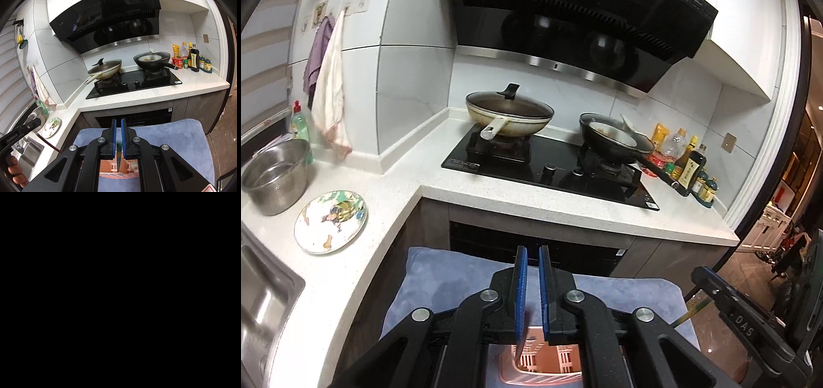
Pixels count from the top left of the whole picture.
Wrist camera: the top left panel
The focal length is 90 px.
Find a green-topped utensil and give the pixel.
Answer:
(118, 156)

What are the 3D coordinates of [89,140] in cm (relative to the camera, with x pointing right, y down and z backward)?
(-16.0, 22.5, -43.9)

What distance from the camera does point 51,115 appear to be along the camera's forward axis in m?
0.673

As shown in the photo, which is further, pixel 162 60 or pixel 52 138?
pixel 162 60

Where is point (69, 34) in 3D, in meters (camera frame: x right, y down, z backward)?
(-0.431, -0.566, -0.554)

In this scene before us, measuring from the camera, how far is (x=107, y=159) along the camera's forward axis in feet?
0.211

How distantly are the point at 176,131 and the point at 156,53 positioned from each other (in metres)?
0.637

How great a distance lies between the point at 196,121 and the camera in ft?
1.083

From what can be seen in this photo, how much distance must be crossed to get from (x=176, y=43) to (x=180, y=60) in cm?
25.3

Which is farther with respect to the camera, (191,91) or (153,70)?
(153,70)

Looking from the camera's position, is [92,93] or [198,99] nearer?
[198,99]

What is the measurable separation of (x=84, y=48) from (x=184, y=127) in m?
1.087

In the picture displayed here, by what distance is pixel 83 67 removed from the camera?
1.002 m

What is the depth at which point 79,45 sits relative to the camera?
77.5 cm

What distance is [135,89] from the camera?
0.636 metres

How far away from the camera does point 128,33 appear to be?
0.704 meters

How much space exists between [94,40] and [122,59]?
0.374m

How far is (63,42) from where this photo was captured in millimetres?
659
